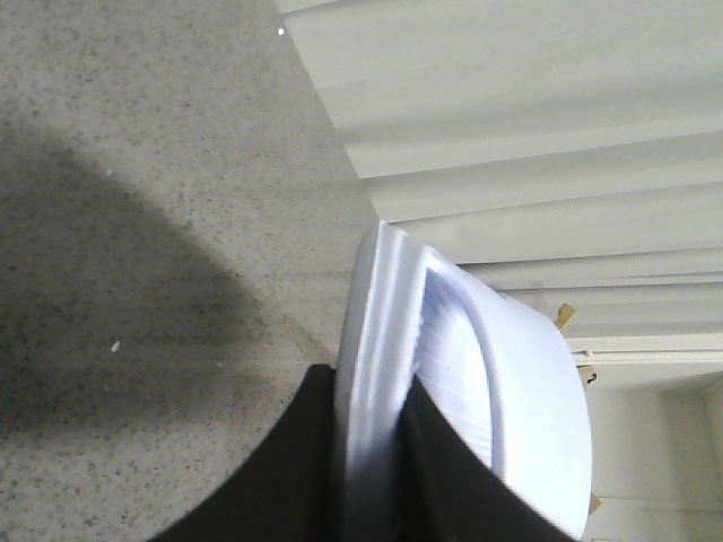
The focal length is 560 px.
From where the picture was taken, the spot at pixel (219, 225) is about 33.7 centimeters away.
Taking depth into account, the spot at pixel (722, 23) and the spot at pixel (510, 107) are 18.5 centimeters apart.
Relative to the camera, the spot at pixel (513, 16) sits at a depth of 43.7 centimeters.
Measured from the camera, the spot at pixel (141, 233) is 26.5 centimeters away.
